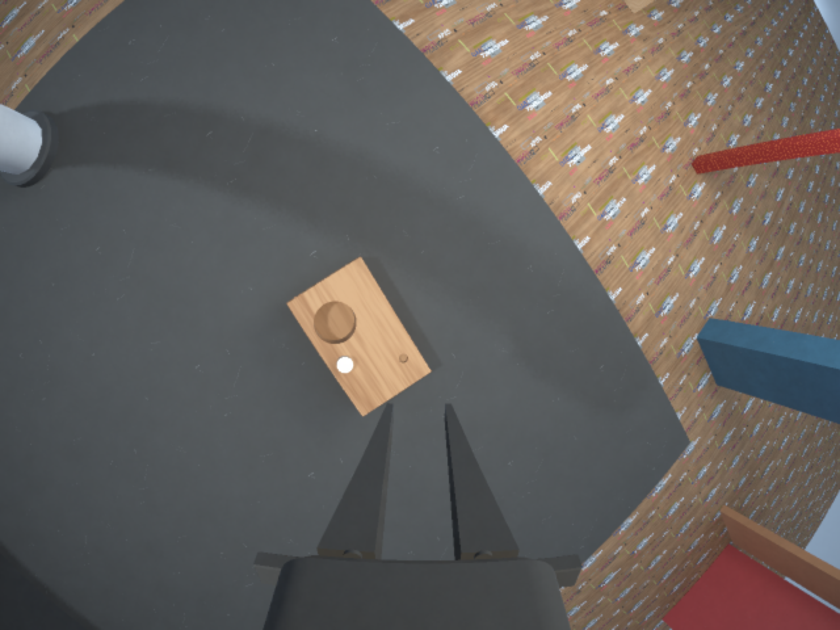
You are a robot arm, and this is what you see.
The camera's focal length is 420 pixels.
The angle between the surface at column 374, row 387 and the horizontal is 0 degrees.
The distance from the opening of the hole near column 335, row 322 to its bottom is 23 mm.
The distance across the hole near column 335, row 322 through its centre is 41 mm.
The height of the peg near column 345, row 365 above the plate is 9 mm.
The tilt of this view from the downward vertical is 16 degrees.
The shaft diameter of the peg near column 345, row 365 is 15 mm.
